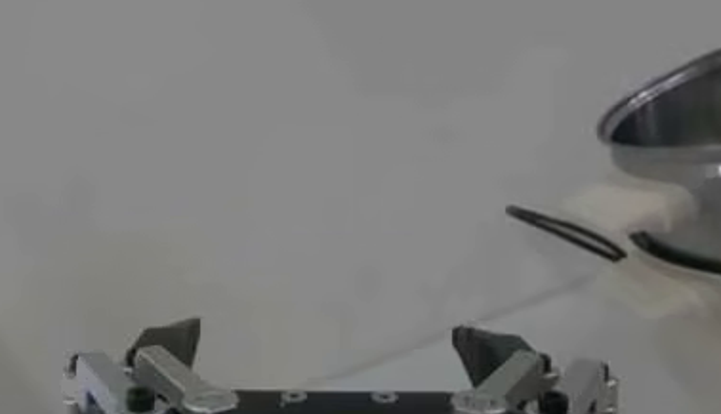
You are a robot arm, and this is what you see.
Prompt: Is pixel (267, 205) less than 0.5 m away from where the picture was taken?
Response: No

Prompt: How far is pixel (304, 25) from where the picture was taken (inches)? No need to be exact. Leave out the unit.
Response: 25

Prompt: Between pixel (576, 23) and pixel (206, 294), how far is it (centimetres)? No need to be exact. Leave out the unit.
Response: 49

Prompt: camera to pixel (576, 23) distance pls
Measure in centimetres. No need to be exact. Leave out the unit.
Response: 66

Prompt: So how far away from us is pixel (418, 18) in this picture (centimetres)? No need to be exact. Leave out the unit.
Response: 64

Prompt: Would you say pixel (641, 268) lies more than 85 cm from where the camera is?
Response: No

